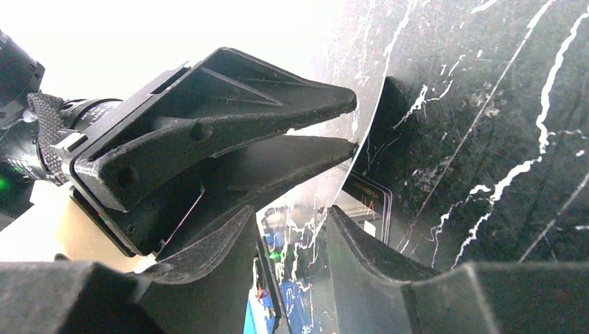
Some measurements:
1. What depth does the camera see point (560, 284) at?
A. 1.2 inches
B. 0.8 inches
A
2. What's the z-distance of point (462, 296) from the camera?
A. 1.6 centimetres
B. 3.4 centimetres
B
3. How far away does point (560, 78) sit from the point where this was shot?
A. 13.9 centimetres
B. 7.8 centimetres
B
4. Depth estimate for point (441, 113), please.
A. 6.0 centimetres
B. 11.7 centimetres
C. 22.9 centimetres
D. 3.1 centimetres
B
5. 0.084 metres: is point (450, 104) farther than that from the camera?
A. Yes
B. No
A
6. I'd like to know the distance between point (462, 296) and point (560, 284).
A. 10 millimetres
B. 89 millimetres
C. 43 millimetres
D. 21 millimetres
A
